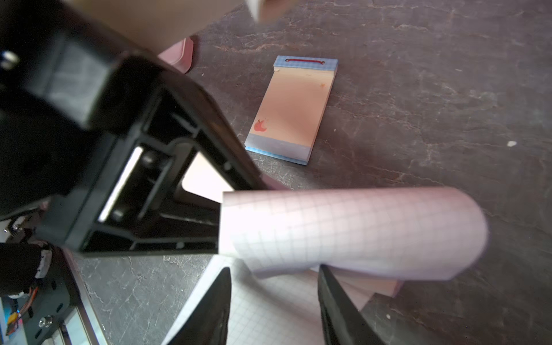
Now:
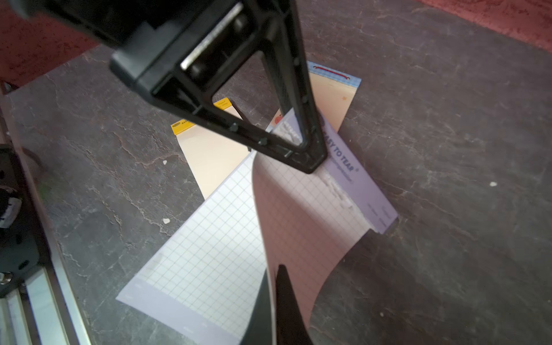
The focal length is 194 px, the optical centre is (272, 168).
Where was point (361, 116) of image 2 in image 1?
[344, 100]
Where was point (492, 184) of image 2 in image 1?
[511, 143]
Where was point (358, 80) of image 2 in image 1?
[334, 62]
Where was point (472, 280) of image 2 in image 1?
[494, 264]
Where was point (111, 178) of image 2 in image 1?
hidden
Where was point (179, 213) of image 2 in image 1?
hidden
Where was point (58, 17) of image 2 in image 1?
moved
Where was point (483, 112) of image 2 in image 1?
[491, 58]
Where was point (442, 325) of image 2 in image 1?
[461, 322]
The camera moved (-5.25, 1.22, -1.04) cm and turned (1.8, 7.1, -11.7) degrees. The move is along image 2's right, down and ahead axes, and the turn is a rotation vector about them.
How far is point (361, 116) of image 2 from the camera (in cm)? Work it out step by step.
Same point in image 1: (344, 100)
Lens distortion: small
Corrected for the turn = (344, 100) rotated by (-1.8, -7.1, 11.7) degrees = (328, 122)
Disparity in x = 328 - 361 = -33 px
Pixels from centre = 328 - 272 = 56 px
Depth = (focal length * move right - pixels from centre * move ahead) / disparity = (194 * (-5.25) - 56 * (-1.04)) / (-33) = (-1018.5 - (-58.24)) / (-33) = -960.26 / (-33) = 29.1 cm
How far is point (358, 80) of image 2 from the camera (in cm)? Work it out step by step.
Same point in image 1: (334, 62)
Lens distortion: small, but non-square pixels can throw off triangulation
Depth: about 29.0 cm
